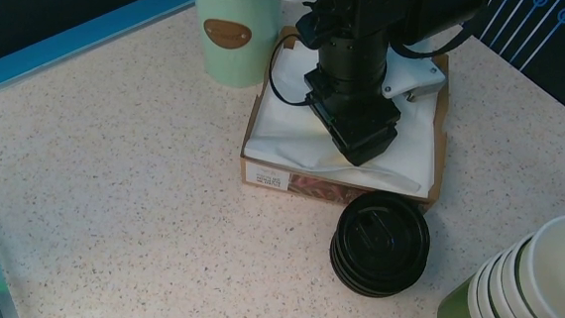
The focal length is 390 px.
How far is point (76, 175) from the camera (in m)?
0.476
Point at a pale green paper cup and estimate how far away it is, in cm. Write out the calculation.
Pixel: (231, 27)
Opposite edges: (200, 32), (275, 38)
Apparent size = √((275 - 200)² + (38 - 32)²) = 75 px
True size ≈ 9.4 cm
Distance = focal length × true size / apparent size = 390 × 9.4 / 75 = 48.9 cm
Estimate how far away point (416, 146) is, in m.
0.452
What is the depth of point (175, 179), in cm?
47.0
